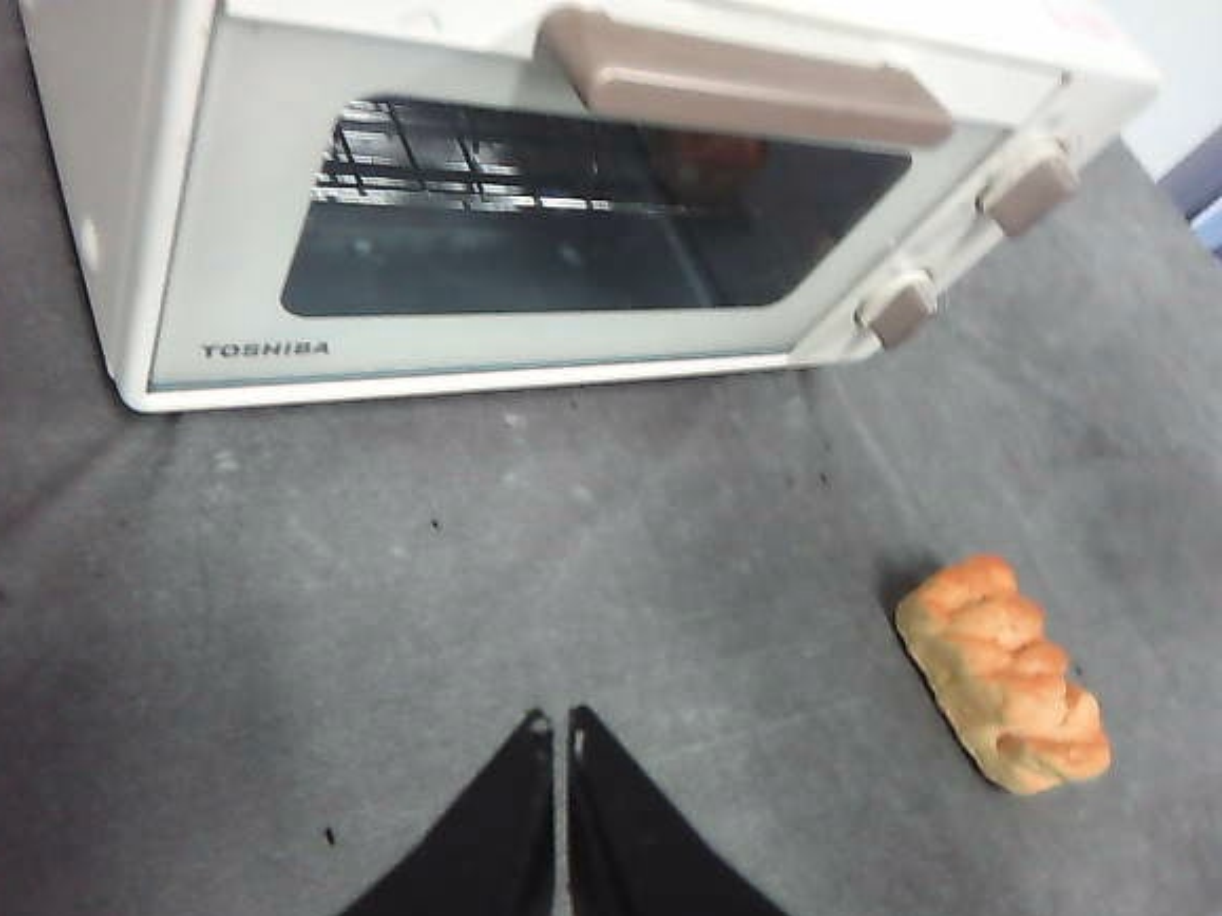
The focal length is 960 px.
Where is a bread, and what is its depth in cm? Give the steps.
Location: (1007, 674)
Edge pixels: (946, 717), (1059, 648)
Apparent size = √((1059 − 946)² + (717 − 648)²) = 132 px
True size ≈ 5.7 cm
Distance from the camera = focal length × true size ÷ apparent size = 960 × 5.7 ÷ 132 = 41.5 cm
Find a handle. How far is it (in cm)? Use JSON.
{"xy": [741, 81], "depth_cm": 24.1}
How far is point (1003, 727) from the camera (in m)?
0.407
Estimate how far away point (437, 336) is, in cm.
33.7
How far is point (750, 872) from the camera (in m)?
0.355
